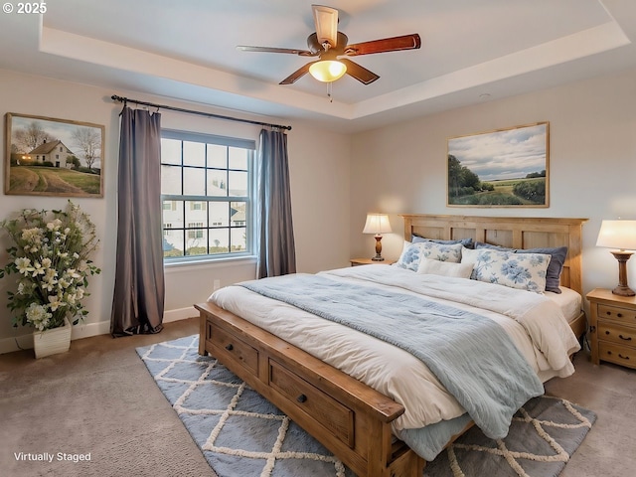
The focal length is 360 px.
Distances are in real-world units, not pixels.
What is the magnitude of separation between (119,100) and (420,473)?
12.9 ft

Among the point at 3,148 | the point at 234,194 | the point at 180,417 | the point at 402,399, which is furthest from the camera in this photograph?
the point at 234,194

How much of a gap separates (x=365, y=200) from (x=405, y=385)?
3.99 meters

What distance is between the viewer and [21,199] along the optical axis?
3.21 metres

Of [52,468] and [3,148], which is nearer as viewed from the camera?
[52,468]

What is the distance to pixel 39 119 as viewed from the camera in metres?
3.26

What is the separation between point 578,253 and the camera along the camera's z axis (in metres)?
3.27

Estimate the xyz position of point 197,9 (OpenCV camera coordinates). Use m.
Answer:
(-0.83, -1.58, 2.49)

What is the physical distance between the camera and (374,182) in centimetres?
520

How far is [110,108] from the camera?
362cm

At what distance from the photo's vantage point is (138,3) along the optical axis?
2420 millimetres

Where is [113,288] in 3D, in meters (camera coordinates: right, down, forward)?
(-2.09, 0.51, 3.68)

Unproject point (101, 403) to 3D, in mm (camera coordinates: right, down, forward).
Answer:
(-1406, 1076, 2344)

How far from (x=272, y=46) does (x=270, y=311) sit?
86.1 inches

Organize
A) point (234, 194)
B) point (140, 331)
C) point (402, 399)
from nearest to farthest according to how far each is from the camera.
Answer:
1. point (402, 399)
2. point (140, 331)
3. point (234, 194)

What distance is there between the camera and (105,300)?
3672 millimetres

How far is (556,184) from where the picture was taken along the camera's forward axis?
3445 mm

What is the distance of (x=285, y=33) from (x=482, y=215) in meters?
2.73

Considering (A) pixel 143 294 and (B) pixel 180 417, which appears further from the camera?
(A) pixel 143 294

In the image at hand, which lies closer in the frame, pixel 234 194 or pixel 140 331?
pixel 140 331

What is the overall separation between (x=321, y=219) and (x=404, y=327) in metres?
3.38

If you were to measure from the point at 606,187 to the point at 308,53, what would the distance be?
2804mm

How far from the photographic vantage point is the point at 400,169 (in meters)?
4.81
